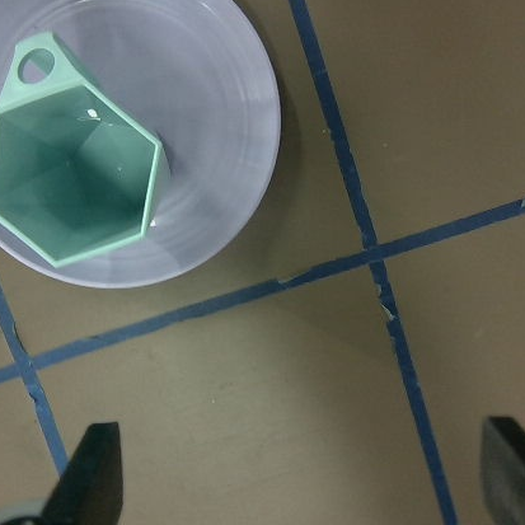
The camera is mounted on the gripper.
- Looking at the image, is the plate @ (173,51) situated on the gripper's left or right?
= left
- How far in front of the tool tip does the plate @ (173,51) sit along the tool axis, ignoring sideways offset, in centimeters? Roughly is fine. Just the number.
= 27
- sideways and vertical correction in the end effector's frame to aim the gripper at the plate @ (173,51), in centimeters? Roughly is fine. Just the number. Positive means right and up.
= -7, 15
